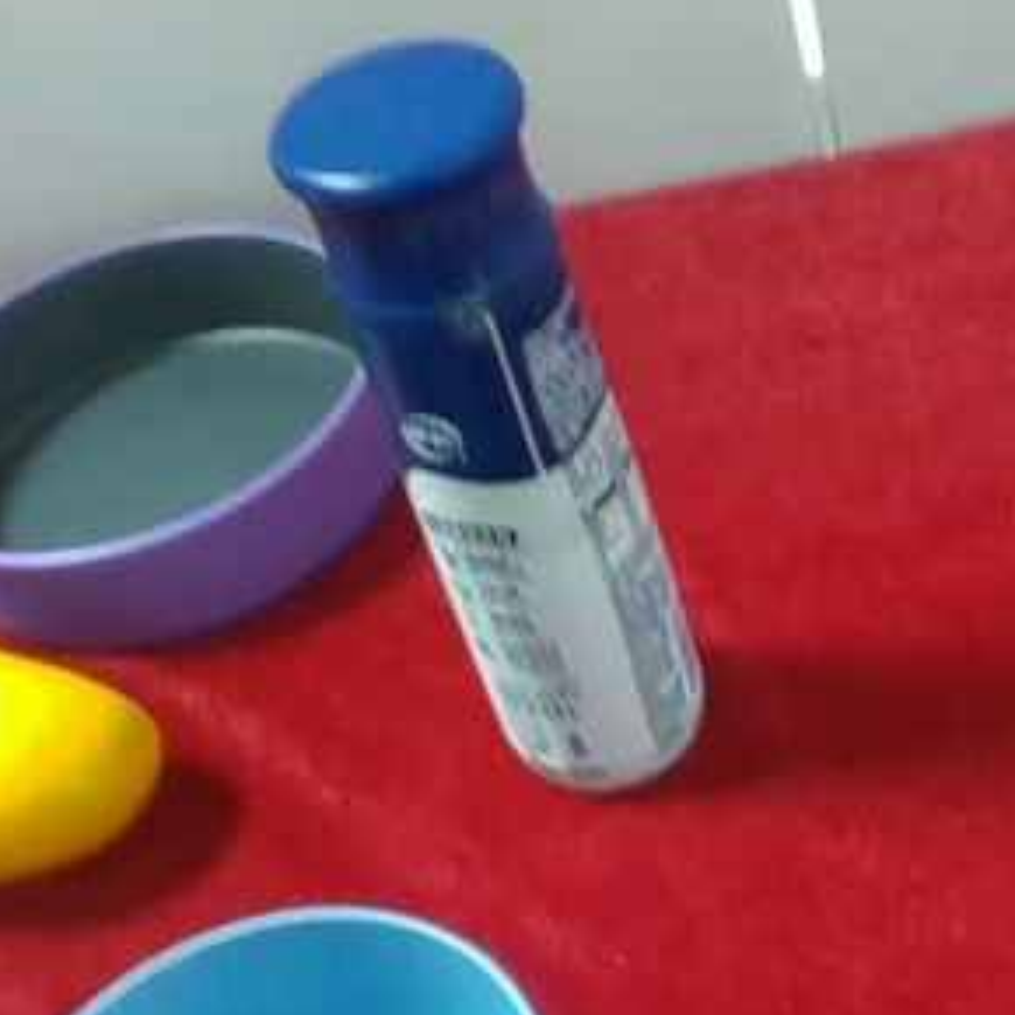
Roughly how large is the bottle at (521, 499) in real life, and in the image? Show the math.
Real size: about 17.6 cm
Opposite edges: (371, 49), (617, 787)
Size in pixels = sqrt((617 - 371)^2 + (787 - 49)^2) = 778 px
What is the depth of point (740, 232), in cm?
65.8
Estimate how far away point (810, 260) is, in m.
0.641
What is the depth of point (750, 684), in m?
0.527
